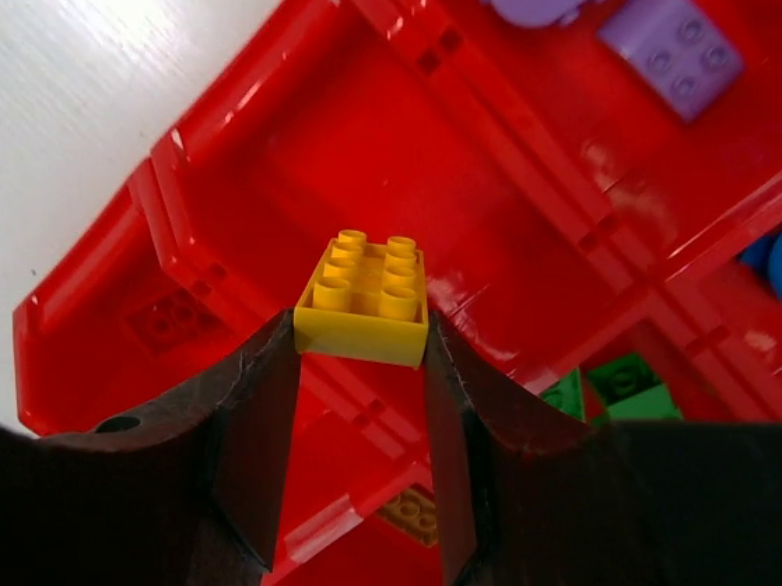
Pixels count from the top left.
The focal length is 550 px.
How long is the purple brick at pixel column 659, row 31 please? approx. 5.7 centimeters
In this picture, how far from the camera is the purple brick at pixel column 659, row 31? approx. 22.8 centimeters
